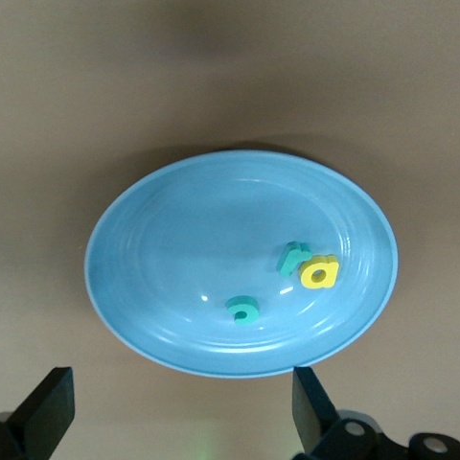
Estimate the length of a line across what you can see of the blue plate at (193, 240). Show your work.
Actual size ≈ 18.8 cm
Opposite edges: (85, 264), (397, 264)
Size in the image = 397 − 85 = 312 px
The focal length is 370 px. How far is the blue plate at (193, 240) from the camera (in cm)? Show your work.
Distance from the camera = focal length × actual size / size in the image = 370 × 18.8 / 312 = 22.3 cm
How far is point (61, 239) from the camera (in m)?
0.25
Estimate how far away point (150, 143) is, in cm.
20.5
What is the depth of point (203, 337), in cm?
29.5
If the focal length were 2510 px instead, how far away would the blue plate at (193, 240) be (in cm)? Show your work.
Distance from the camera = focal length × actual size / size in the image = 2510 × 18.8 / 312 = 151.2 cm
